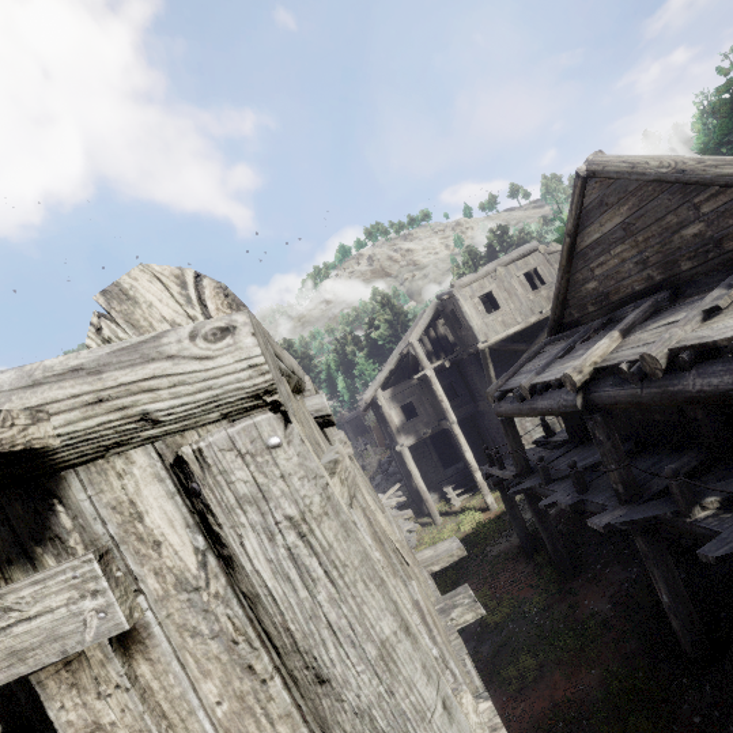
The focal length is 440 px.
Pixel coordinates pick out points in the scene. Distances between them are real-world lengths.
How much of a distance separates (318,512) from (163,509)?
1.52ft

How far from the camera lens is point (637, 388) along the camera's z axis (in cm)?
678

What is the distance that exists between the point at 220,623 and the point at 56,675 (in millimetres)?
454

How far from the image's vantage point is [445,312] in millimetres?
21636

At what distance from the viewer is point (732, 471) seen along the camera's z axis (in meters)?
7.31

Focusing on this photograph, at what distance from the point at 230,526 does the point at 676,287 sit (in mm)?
9375

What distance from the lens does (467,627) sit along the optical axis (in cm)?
1349

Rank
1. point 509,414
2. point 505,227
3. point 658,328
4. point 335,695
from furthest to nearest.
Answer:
1. point 505,227
2. point 509,414
3. point 658,328
4. point 335,695

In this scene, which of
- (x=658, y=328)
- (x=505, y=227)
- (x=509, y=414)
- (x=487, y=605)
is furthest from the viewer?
(x=505, y=227)

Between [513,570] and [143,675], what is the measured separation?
15.7m

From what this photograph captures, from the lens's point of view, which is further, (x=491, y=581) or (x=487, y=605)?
(x=491, y=581)

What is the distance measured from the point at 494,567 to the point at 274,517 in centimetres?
1669

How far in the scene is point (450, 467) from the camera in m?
25.4

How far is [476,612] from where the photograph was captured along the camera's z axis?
4.12m

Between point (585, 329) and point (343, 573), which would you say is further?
point (585, 329)

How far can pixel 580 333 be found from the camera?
10.6 m

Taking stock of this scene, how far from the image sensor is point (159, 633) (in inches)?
49.1

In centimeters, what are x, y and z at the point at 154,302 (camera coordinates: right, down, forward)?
(-73, -22, 152)

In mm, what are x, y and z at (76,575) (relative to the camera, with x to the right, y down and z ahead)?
(-794, 577, 1178)

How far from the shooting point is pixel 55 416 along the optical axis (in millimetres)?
1255

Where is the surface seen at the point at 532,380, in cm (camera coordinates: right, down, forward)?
(394, 34, 1027)

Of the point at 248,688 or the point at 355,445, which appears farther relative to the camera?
the point at 355,445

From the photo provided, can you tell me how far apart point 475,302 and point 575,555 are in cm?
1094
